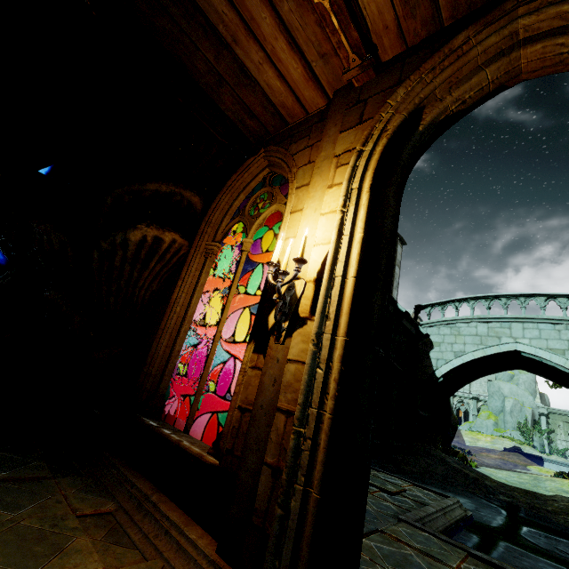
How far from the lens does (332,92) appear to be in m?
3.84

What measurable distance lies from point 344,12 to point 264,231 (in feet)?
15.7

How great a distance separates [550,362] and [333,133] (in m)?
14.3

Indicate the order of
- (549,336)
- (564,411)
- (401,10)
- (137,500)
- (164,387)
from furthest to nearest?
(564,411) > (549,336) > (164,387) > (401,10) > (137,500)

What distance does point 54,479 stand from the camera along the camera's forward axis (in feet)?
9.66

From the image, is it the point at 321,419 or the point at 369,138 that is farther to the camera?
the point at 369,138

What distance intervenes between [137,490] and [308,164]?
407cm

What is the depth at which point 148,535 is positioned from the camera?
2316 millimetres

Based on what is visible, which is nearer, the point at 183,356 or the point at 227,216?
the point at 183,356

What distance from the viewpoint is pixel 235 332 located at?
21.9 ft

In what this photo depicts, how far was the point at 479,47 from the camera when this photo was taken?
100 inches

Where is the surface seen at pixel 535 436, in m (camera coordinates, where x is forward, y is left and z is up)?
(36.53, -32.25, -19.46)

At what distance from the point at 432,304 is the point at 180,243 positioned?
15141 mm

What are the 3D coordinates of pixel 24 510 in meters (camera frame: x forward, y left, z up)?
(2.32, 2.12, -1.85)

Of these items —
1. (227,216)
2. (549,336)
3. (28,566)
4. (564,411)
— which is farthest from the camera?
(564,411)

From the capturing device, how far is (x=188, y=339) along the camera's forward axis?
433 cm

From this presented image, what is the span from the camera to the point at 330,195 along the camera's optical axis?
2.96m

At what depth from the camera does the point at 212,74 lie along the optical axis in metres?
4.02

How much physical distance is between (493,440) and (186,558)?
149 ft

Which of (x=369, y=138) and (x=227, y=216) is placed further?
(x=227, y=216)

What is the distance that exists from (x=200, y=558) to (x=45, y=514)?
4.56 feet

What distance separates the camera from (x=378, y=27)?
3.08 m

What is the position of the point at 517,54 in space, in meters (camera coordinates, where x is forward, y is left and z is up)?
(2.48, -2.04, 2.01)
